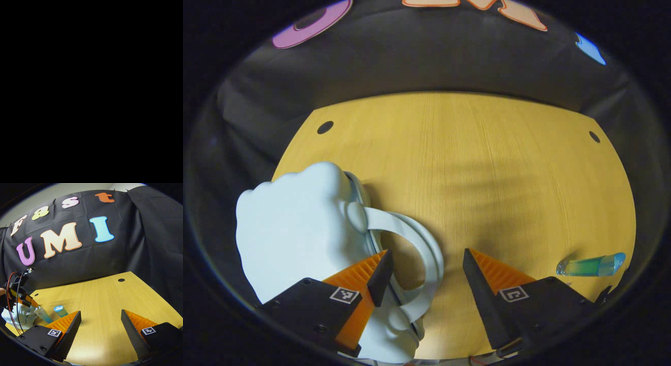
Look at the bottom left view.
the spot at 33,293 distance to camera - 80.1cm
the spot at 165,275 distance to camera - 51.0cm
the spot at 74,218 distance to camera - 60.4cm
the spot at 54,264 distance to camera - 72.0cm
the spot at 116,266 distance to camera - 73.5cm
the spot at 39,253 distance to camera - 67.5cm
